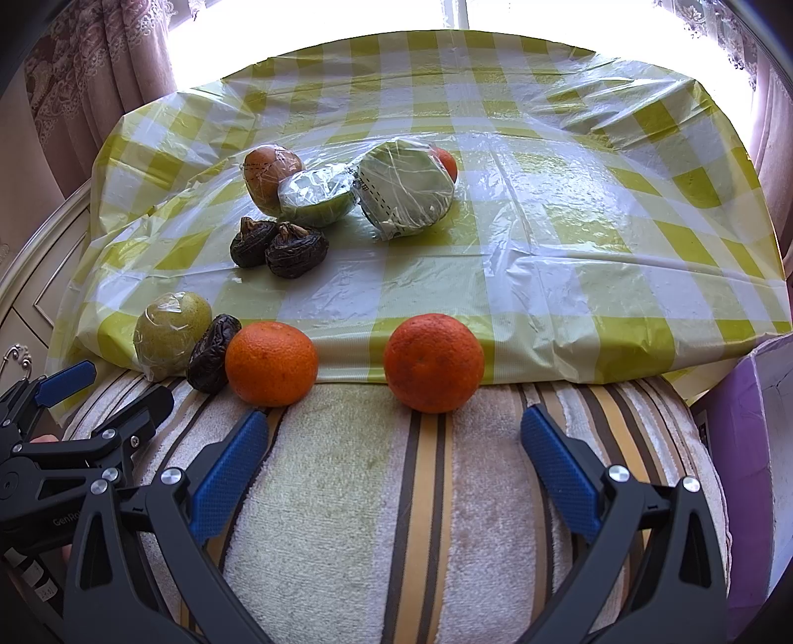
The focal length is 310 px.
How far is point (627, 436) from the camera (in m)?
0.099
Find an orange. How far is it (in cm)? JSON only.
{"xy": [433, 360], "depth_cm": 10.4}
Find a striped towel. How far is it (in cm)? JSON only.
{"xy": [384, 521], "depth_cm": 7.9}
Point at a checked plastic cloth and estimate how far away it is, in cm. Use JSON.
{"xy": [604, 242], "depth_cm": 16.9}
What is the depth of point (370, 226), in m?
0.203
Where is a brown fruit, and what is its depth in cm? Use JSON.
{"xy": [265, 166], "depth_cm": 19.2}
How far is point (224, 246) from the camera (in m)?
0.220
